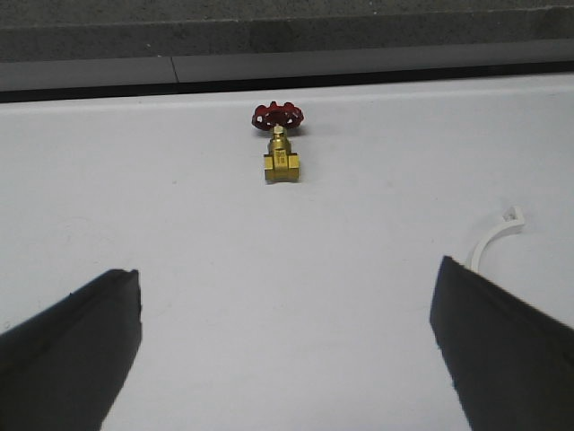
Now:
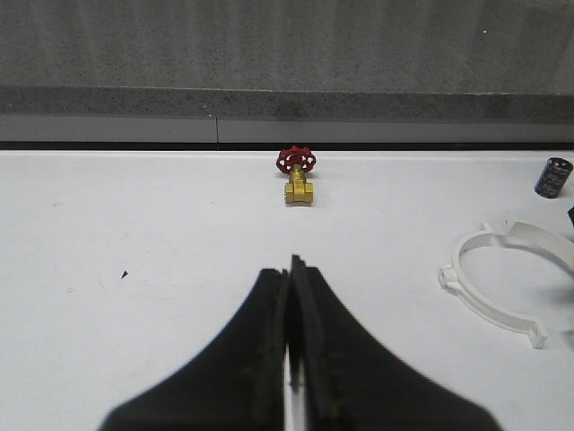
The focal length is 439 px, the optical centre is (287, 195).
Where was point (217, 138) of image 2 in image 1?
[176, 78]
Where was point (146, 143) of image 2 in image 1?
[85, 89]
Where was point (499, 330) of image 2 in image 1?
hidden
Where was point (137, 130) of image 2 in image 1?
[69, 76]
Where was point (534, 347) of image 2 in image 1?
hidden
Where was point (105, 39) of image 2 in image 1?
out of view
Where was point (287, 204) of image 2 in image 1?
[267, 181]
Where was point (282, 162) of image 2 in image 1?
[259, 119]
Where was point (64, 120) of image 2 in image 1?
out of view
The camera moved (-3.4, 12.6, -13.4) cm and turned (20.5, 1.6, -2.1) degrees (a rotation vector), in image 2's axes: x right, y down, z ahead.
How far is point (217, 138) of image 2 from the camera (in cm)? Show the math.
Same point in image 1: (176, 78)
Lens distortion: small
With the camera's turn undone = (176, 78) rotated by (-20.5, -1.6, 2.1) degrees = (168, 233)
Disparity in y = 233 - 138 = 95 px
Pixels from centre = 233 - 195 = 38 px
Depth = (focal length * move down - pixels from centre * move ahead) / disparity = (439 * 12.6 - 38 * (-13.4)) / 95 = (5531.4 - (-509.2)) / 95 = 6040.6 / 95 = 63.6 cm
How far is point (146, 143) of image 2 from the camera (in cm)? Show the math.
Same point in image 1: (85, 89)
Lens distortion: small
With the camera's turn undone = (85, 89) rotated by (-20.5, -1.6, 2.1) degrees = (76, 240)
Disparity in y = 240 - 143 = 97 px
Pixels from centre = 240 - 195 = 45 px
Depth = (focal length * move down - pixels from centre * move ahead) / disparity = (439 * 12.6 - 45 * (-13.4)) / 97 = (5531.4 - (-603)) / 97 = 6134.4 / 97 = 63.2 cm
